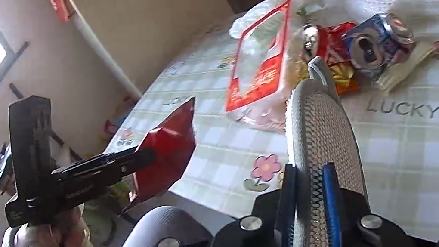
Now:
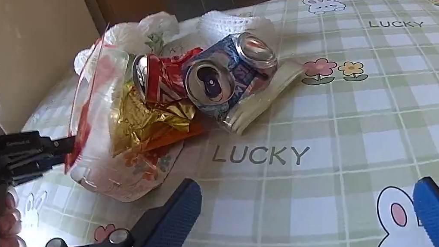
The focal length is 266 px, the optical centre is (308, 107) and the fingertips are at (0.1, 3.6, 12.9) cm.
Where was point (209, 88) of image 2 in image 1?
[367, 55]
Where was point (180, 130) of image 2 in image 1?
[340, 85]
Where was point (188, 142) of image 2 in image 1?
[344, 95]
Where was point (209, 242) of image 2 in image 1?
[365, 167]
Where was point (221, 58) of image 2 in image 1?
[373, 32]
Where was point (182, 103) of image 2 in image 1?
[343, 64]
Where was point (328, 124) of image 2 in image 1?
out of view
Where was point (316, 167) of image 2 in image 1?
out of view
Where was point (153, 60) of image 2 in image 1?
[322, 30]
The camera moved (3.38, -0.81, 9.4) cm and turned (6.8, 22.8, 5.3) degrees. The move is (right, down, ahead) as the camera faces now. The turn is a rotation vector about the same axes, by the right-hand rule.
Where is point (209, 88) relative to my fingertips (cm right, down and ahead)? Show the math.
Same point in image 1: (367, 55)
Lens distortion: too large to triangulate
Depth ≈ 25.1 cm
Right of the camera ≈ -9.9 cm
Down from the camera ≈ -1.9 cm
From the fingertips = (right, down, depth) - fingertips = (-9.9, -1.9, 25.1) - (0.1, 3.6, 12.9) = (-10.0, -5.5, 12.2) cm
Is that point where the fingertips would close? no
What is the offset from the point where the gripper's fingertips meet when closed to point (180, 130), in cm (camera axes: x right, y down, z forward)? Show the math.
Same point in image 1: (340, 85)
Lens distortion: too large to triangulate
Depth ≈ 25.2 cm
Right of the camera ≈ -13.3 cm
Down from the camera ≈ 2.4 cm
From the fingertips = (right, down, depth) - fingertips = (-13.3, 2.4, 25.2) - (0.1, 3.6, 12.9) = (-13.4, -1.2, 12.3) cm
Is that point where the fingertips would close? no
